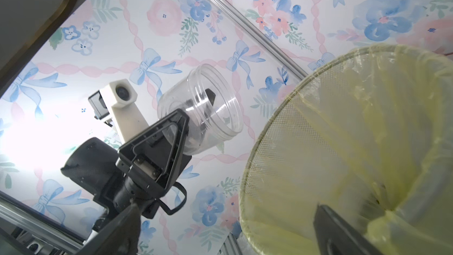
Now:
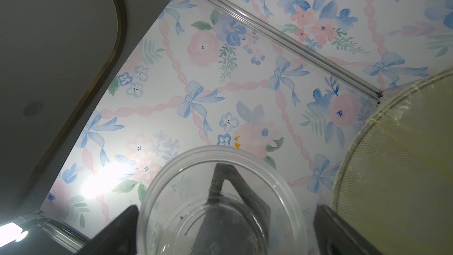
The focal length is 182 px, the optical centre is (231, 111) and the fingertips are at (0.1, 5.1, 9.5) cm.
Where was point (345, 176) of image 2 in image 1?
[262, 140]
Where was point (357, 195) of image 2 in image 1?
[269, 156]
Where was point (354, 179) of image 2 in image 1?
[268, 143]
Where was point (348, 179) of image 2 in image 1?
[264, 143]
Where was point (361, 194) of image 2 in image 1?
[272, 155]
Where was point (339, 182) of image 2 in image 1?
[256, 145]
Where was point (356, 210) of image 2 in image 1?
[266, 166]
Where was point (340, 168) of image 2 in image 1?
[260, 135]
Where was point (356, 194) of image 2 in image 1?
[268, 154]
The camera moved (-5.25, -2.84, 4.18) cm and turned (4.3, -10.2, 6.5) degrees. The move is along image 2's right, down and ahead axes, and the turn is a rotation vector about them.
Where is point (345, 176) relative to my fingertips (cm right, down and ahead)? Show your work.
Same point in image 1: (262, 140)
Lens distortion: small
With the camera's turn undone = (262, 140) rotated by (-4.3, 10.2, -6.5) degrees = (302, 150)
Parallax in x = 302 - 345 = -43 px
Pixels from centre = 302 - 231 = 71 px
Depth = (focal length * move right - pixels from centre * move ahead) / parallax = (182 * (-5.25) - 71 * 4.18) / (-43) = (-955.5 - 296.78) / (-43) = -1252.28 / (-43) = 29.1 cm
Right of the camera: about 18.3 cm
Down from the camera: about 9.6 cm
From the fingertips = (right, down, depth) - fingertips = (18.3, 9.6, 29.1) - (0.1, 5.1, 9.5) = (18.2, 4.5, 19.6) cm
Between the fingers? no
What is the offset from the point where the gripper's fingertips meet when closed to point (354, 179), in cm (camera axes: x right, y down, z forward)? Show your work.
Same point in image 1: (268, 143)
Lens distortion: small
With the camera's turn undone = (268, 143) rotated by (-4.3, 10.2, -6.5) degrees = (309, 153)
Parallax in x = 309 - 354 = -45 px
Pixels from centre = 309 - 231 = 78 px
Depth = (focal length * move right - pixels from centre * move ahead) / parallax = (182 * (-5.25) - 78 * 4.18) / (-45) = (-955.5 - 326.04) / (-45) = -1281.54 / (-45) = 28.5 cm
Right of the camera: about 19.3 cm
Down from the camera: about 9.9 cm
From the fingertips = (right, down, depth) - fingertips = (19.3, 9.9, 28.5) - (0.1, 5.1, 9.5) = (19.2, 4.8, 19.0) cm
Between the fingers? no
